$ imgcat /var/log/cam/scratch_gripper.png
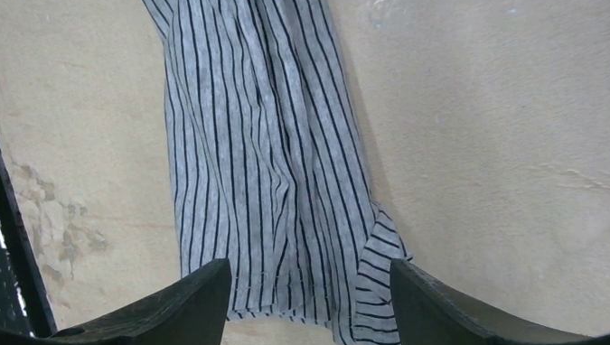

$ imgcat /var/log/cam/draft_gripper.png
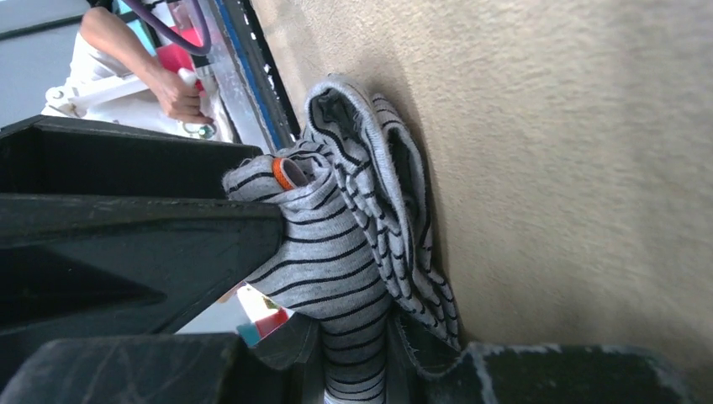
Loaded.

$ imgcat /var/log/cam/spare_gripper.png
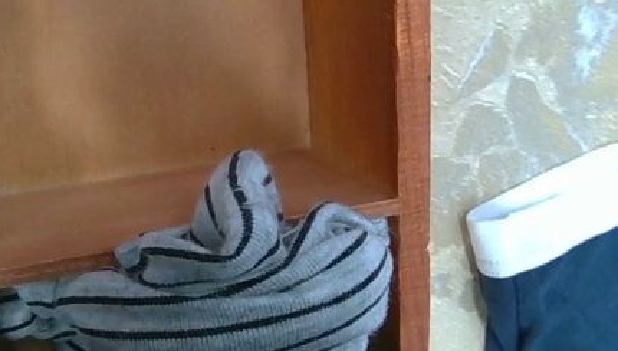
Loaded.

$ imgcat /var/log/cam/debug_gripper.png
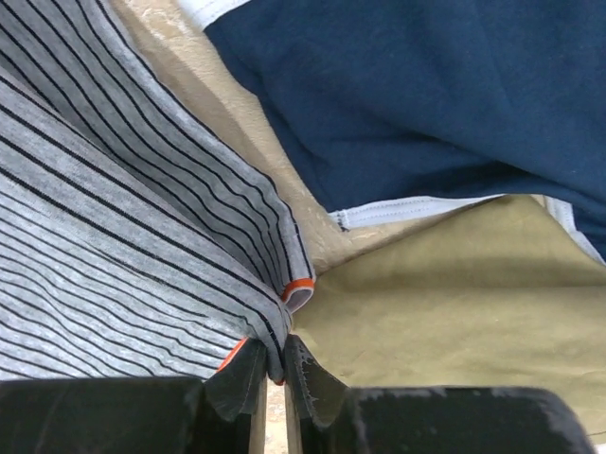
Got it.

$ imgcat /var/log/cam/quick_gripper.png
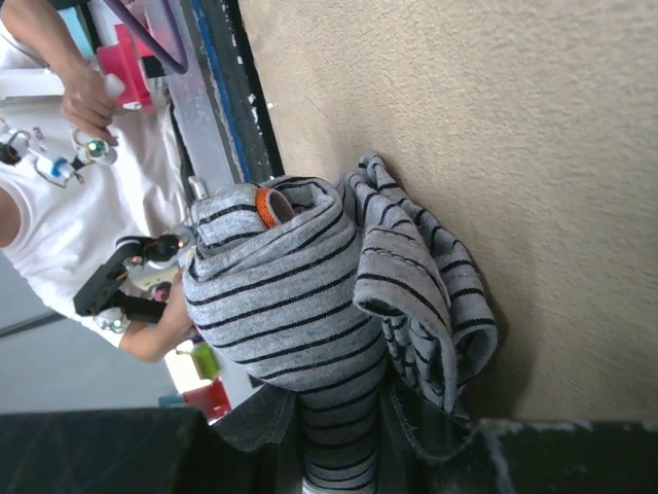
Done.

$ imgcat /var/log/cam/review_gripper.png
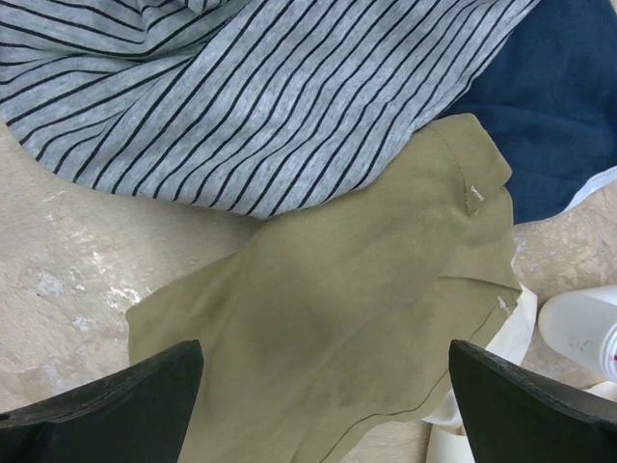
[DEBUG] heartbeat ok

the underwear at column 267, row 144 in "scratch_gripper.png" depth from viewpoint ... 18 cm
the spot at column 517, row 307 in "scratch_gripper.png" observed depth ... 18 cm
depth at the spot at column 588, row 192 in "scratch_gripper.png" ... 17 cm
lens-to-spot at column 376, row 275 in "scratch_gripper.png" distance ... 19 cm
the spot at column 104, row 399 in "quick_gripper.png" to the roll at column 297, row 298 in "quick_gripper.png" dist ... 286 cm
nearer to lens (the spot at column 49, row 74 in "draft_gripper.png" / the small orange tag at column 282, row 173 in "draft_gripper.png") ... the small orange tag at column 282, row 173 in "draft_gripper.png"
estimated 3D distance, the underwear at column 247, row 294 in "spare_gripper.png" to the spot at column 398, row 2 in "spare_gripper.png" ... 6 cm
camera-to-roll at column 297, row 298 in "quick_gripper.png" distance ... 10 cm
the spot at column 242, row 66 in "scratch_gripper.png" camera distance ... 17 cm
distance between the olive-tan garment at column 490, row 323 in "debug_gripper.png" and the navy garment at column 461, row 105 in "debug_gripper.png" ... 9 cm
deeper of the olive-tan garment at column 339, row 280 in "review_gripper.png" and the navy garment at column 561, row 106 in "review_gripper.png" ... the navy garment
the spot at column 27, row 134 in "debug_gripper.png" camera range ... 12 cm
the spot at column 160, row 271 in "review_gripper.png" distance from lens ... 18 cm
